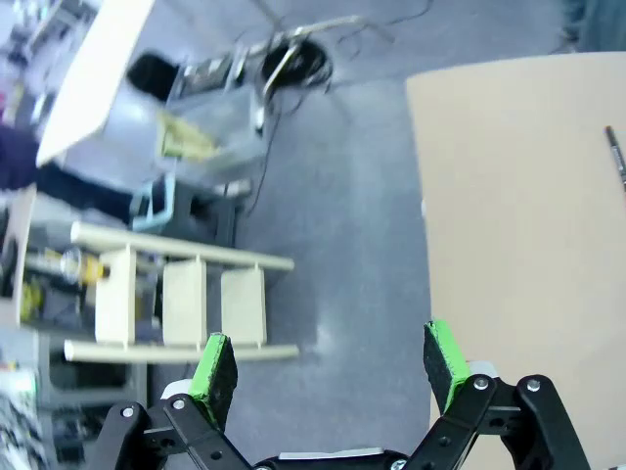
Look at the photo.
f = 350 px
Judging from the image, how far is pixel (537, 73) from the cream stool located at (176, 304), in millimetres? 1287 mm.
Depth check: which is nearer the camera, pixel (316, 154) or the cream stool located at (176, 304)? The cream stool located at (176, 304).
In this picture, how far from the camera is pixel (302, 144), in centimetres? 168.5 cm.
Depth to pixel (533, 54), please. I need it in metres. 1.260 m.
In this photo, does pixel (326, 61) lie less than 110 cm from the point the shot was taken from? No.
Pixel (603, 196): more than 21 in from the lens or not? No.
